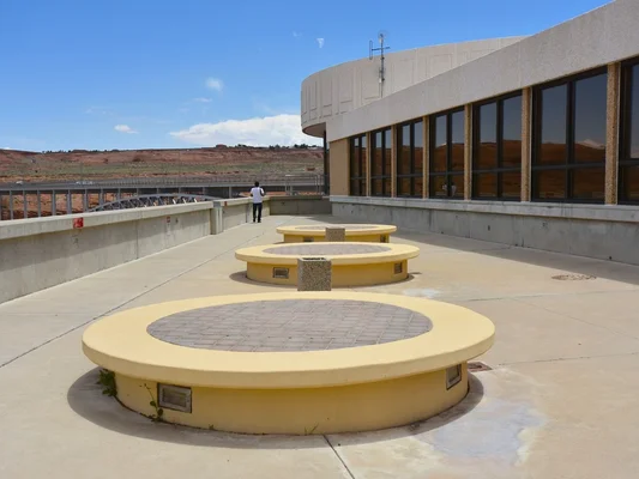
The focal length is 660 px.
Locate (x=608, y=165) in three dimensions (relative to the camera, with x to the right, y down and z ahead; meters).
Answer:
(5.69, -1.45, 13.05)

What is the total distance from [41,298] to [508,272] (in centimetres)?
779

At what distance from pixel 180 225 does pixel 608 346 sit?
14569 mm

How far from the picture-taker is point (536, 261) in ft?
44.1

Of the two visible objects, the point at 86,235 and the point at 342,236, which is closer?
the point at 86,235

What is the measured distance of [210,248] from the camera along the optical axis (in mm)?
18013

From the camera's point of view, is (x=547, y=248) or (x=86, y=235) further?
(x=547, y=248)

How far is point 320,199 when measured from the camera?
4256 centimetres

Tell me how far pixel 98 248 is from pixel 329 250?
178 inches

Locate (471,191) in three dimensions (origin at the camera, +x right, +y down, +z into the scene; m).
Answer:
(4.50, -1.43, 19.57)

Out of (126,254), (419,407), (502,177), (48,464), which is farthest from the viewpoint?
(502,177)

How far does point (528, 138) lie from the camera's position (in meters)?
16.2

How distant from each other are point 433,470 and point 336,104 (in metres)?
37.6

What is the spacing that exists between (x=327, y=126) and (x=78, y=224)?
26243 millimetres

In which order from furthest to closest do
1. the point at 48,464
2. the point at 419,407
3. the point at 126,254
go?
the point at 126,254 > the point at 419,407 > the point at 48,464

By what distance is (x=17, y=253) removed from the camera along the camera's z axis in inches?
383

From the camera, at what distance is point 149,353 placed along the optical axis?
15.2 ft

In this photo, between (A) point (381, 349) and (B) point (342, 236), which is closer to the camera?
(A) point (381, 349)

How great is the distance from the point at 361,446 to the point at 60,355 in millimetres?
3640

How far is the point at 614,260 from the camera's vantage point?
42.1ft

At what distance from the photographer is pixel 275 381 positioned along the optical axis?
160 inches

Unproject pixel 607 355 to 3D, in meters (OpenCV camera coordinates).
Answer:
(2.65, 1.07, 6.10)

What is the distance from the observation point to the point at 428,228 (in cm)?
2280
